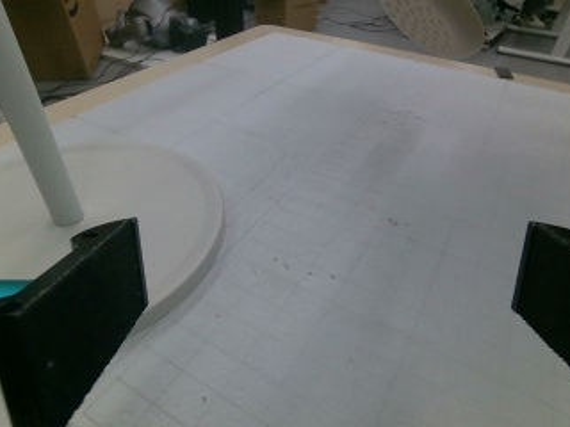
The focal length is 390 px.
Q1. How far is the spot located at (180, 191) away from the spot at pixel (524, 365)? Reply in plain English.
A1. Straight line: 24.8 centimeters.

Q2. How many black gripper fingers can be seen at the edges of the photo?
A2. Two fingers

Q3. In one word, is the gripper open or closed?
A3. Open

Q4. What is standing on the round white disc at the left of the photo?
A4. A pale, upright pole is standing on the disc.

